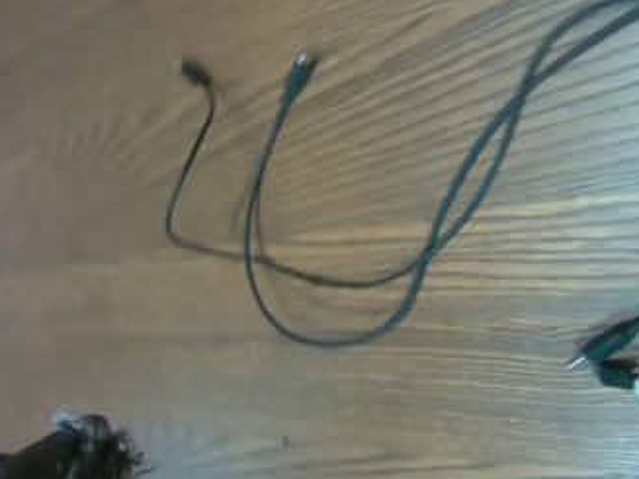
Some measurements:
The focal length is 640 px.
The surface at (552,96) vs the surface at (22,241): is the first one farther from the camera? Answer in JSON. Answer: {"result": false}
Checking: how far is the surface at (581,472) from the surface at (552,96)? Report lengths in cm. Round it. Answer in JSON. Answer: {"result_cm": 22}
Guess how far the surface at (538,478) is from the lens. Report lengths in cm. Round it. Answer in JSON. Answer: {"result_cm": 38}
The surface at (581,472) or the surface at (88,112), farther from camera? Answer in JSON. Answer: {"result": "surface at (88,112)"}
What's the z-distance of the surface at (208,376) from the camera? Report lengths in cm. Round it. Answer in JSON. Answer: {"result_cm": 57}
